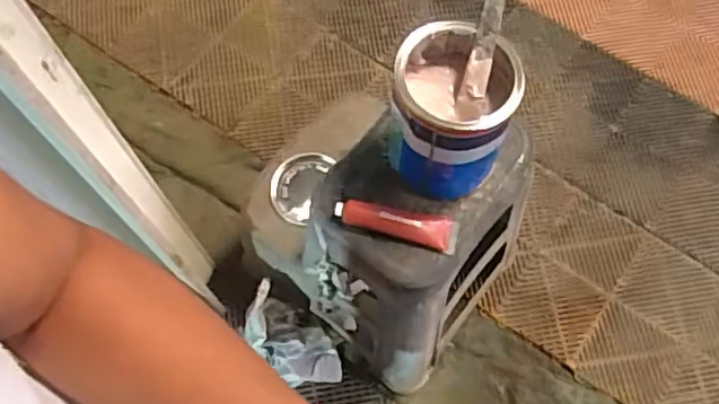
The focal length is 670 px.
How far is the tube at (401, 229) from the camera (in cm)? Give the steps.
Opposite edges: (333, 214), (454, 238)
Actual size ~ 17.9 cm
Size in pixels = sqrt((454 - 333)**2 + (238 - 214)**2) = 123 px
Depth = focal length * actual size / size in pixels = 670 * 17.9 / 123 = 97.5 cm
